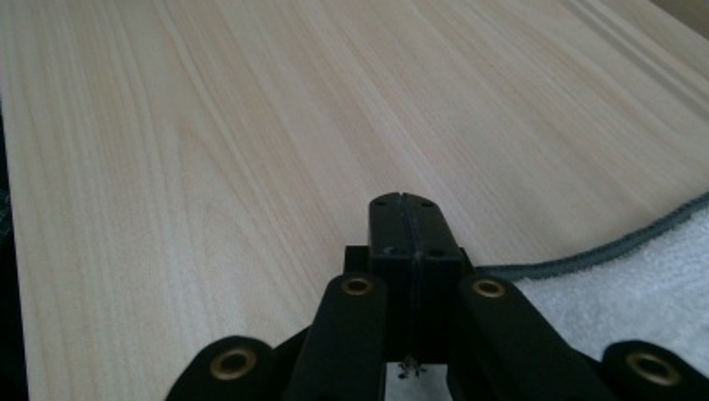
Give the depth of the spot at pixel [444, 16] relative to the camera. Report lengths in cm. Its depth is about 17.3 cm.
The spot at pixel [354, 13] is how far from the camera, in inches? 7.1 in from the camera.
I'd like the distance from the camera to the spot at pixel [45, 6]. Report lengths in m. I'd estimate 0.207 m.
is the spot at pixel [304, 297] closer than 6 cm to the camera No.
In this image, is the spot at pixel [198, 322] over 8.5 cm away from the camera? Yes.
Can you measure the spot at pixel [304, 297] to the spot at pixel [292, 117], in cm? About 7.3 cm, straight-line.
